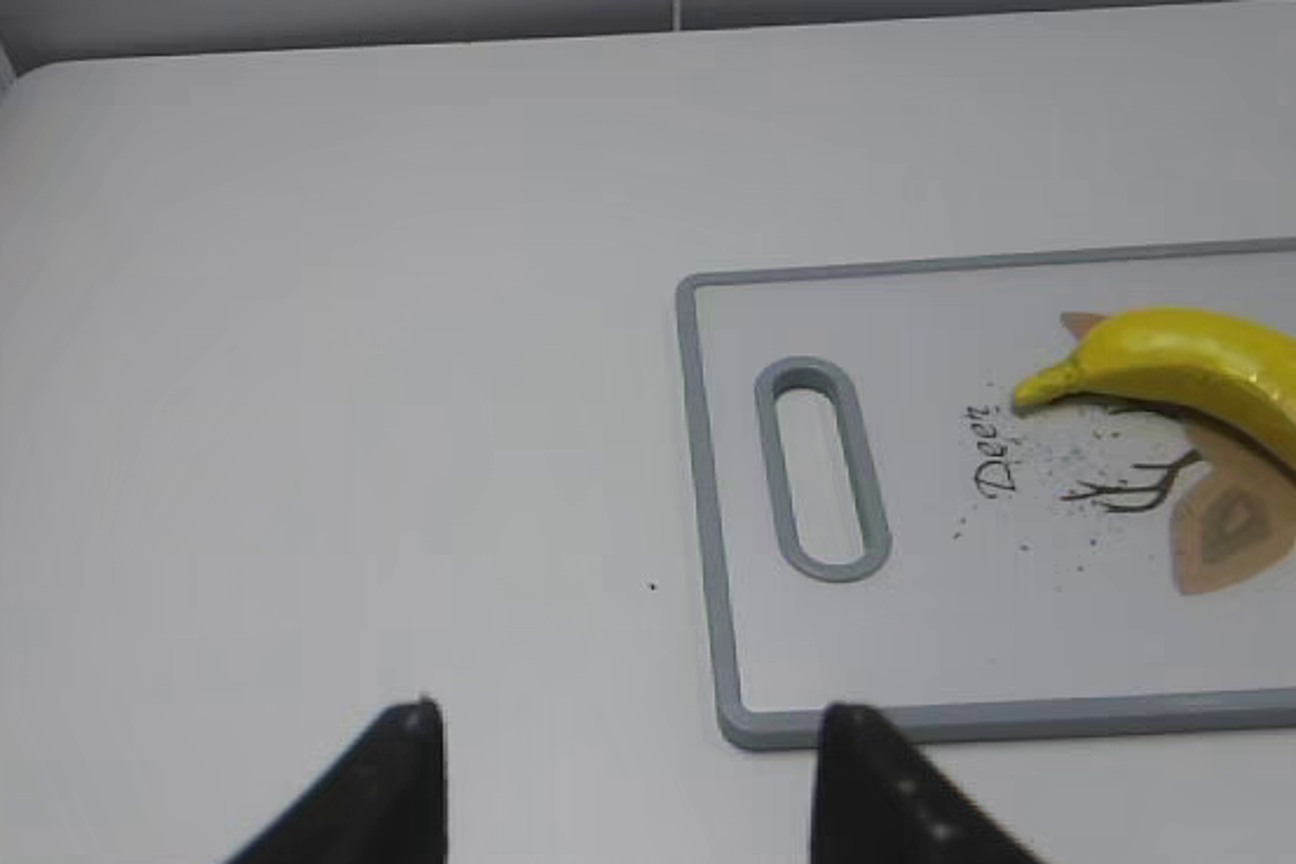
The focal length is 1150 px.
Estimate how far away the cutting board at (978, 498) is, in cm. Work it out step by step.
True size ~ 21.6 cm
Endpoints: (696, 513), (1292, 482)
Apparent size = sqrt((1292 - 696)**2 + (513 - 482)**2) = 597 px
Depth = focal length * true size / apparent size = 1150 * 21.6 / 597 = 41.6 cm
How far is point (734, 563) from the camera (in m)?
0.414
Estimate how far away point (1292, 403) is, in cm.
40.9
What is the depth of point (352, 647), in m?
0.405
